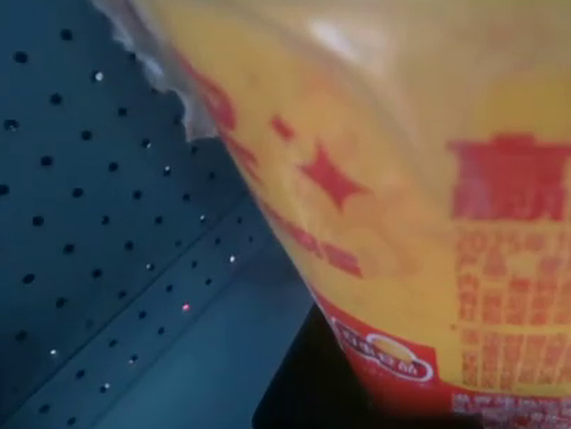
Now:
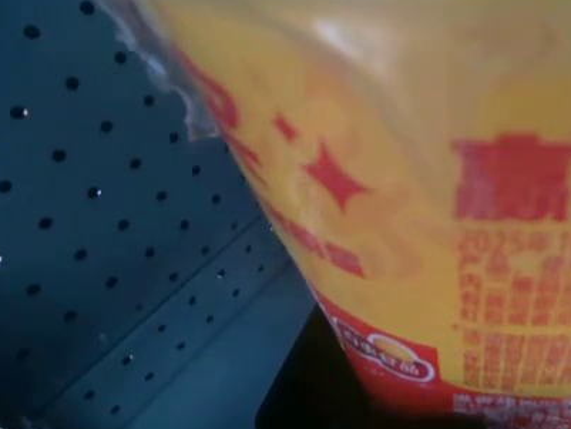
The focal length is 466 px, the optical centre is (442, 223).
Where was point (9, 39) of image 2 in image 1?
out of view
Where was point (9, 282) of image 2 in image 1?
out of view
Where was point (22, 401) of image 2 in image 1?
out of view
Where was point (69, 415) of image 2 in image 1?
out of view
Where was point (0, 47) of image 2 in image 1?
out of view
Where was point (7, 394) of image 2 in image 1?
out of view
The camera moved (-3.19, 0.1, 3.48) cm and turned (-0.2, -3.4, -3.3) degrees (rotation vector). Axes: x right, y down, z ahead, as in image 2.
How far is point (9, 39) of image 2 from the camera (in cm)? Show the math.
Match in image 1: out of view, so can't triangulate
Depth ≈ 19.5 cm
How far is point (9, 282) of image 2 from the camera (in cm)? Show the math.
Match in image 1: out of view, so can't triangulate
Depth ≈ 22.1 cm
